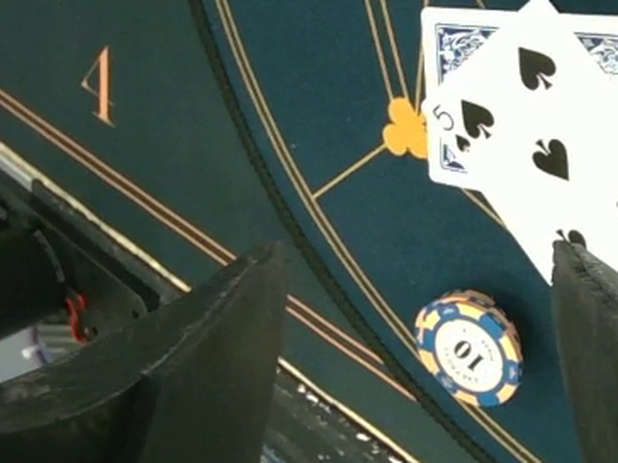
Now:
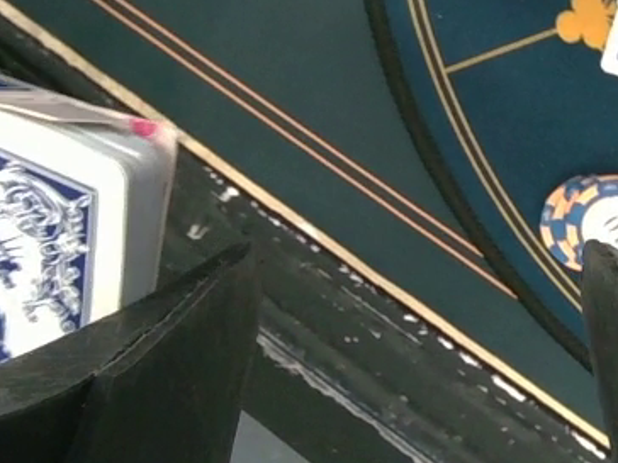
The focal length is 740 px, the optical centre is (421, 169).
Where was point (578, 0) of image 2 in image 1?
[394, 112]
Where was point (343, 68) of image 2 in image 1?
[247, 203]
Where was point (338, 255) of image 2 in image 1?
[296, 375]
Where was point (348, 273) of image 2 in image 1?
[306, 393]
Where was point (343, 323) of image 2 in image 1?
[315, 441]
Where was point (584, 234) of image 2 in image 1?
[441, 360]
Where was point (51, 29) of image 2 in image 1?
[73, 194]
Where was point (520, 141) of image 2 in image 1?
[389, 260]
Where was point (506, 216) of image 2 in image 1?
[401, 336]
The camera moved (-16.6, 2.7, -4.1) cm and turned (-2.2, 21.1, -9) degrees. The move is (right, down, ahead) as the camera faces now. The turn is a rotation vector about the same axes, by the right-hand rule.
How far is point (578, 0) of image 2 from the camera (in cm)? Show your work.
Same point in image 1: (394, 112)
Lens distortion: small
Without the rotation = (394, 112) rotated by (2.2, -21.1, 9) degrees = (117, 50)
Shift in x = 117 - 578 = -461 px
Pixels from centre = 117 - 421 = -304 px
Depth = (focal length * move right - pixels from centre * move ahead) / shift = (740 * (-16.6) - (-304) * (-4.1)) / (-461) = (-12284 - 1246.4) / (-461) = -13530.4 / (-461) = 29.4 cm
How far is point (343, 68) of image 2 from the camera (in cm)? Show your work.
Same point in image 1: (247, 203)
Lens distortion: small
Without the rotation = (247, 203) rotated by (2.2, -21.1, 9) degrees = (-85, 121)
Shift in x = -85 - 343 = -428 px
Pixels from centre = -85 - 421 = -506 px
Depth = (focal length * move right - pixels from centre * move ahead) / shift = (740 * (-16.6) - (-506) * (-4.1)) / (-428) = (-12284 - 2074.6) / (-428) = -14358.6 / (-428) = 33.5 cm
